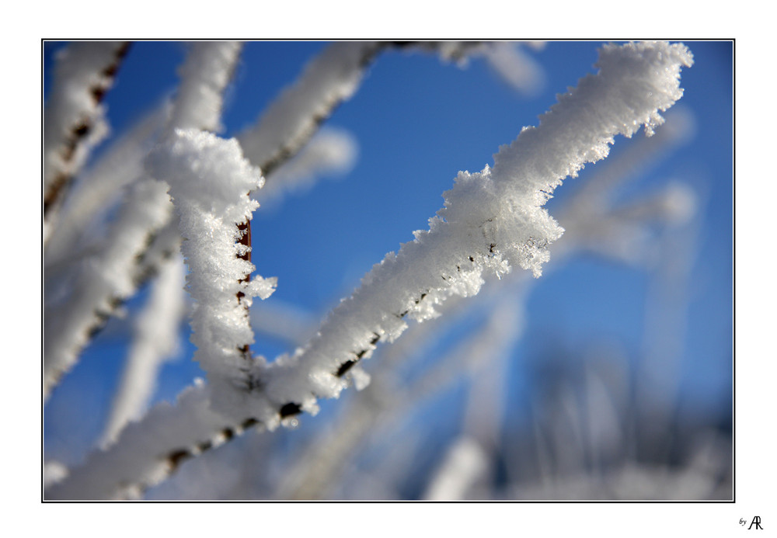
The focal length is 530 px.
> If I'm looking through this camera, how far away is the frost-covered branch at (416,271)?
12.2 cm from the camera.
